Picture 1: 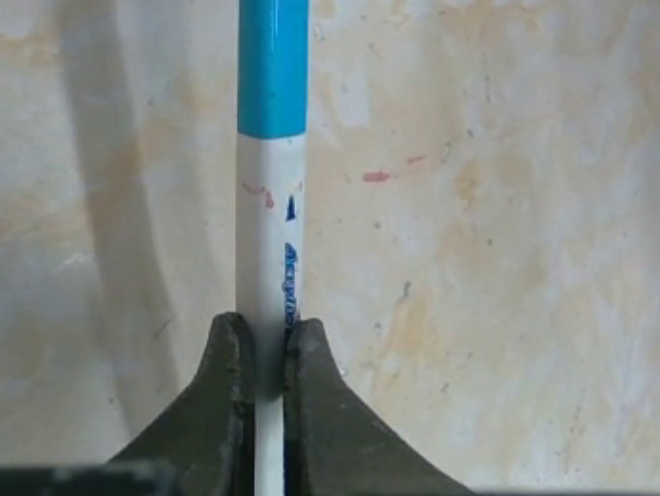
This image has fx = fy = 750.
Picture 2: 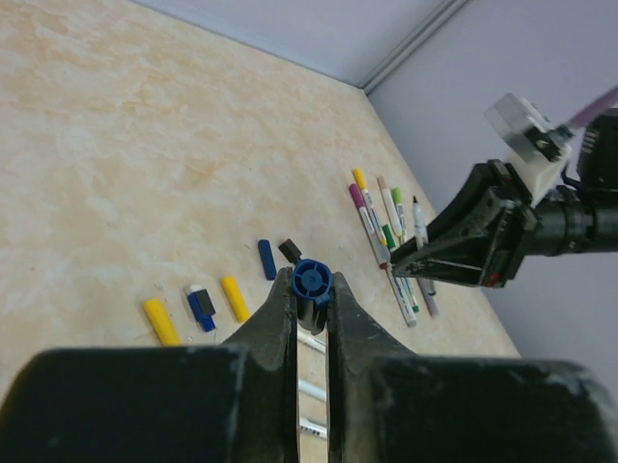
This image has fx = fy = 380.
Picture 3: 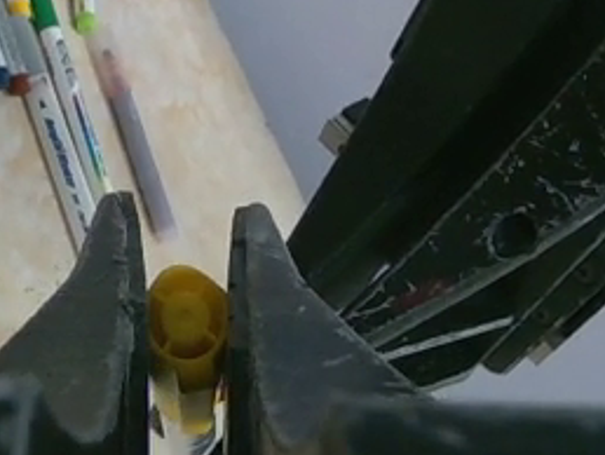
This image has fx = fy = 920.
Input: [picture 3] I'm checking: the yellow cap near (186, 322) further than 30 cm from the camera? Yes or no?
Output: No.
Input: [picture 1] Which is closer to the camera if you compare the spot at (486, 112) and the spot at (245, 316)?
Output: spot at (245, 316)
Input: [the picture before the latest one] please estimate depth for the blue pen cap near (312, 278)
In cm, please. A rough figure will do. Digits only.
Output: 12
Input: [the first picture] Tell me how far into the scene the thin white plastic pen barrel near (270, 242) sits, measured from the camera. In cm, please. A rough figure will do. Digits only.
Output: 13
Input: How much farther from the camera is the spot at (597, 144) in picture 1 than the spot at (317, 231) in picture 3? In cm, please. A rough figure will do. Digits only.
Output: 10
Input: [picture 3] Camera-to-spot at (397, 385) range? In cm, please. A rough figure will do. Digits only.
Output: 8
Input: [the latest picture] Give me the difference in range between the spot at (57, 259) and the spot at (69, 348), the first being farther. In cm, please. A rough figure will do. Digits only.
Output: 29
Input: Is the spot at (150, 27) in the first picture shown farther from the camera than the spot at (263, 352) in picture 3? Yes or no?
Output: Yes.
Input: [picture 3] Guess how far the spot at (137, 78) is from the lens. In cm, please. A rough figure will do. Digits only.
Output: 51
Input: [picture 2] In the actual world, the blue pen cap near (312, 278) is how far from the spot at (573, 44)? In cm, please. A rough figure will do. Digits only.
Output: 79
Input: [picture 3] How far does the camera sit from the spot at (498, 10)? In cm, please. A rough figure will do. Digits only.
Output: 17
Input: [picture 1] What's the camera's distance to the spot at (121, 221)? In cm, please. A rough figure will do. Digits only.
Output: 15
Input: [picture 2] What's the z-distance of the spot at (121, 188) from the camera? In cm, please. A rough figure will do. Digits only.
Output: 32
